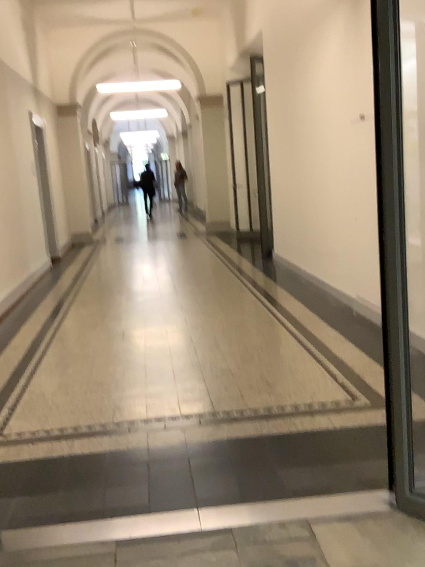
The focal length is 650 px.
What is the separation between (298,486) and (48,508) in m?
1.09

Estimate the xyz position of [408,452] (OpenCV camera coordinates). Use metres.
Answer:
(0.77, 0.67, 2.63)

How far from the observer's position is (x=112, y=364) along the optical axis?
479cm

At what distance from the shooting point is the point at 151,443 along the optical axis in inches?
135

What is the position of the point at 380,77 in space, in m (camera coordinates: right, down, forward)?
(0.62, -0.76, 2.40)

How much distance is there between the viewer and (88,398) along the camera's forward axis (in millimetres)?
4160

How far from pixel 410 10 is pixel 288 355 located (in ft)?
8.12

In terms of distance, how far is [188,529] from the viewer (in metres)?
2.61

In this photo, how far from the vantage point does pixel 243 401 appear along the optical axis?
3931mm

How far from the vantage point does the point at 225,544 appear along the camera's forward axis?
98.7 inches

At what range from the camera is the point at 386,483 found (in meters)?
2.72

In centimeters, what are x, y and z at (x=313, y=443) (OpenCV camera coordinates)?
(50, 80, 328)

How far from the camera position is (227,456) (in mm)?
3231

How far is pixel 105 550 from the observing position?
98.7 inches
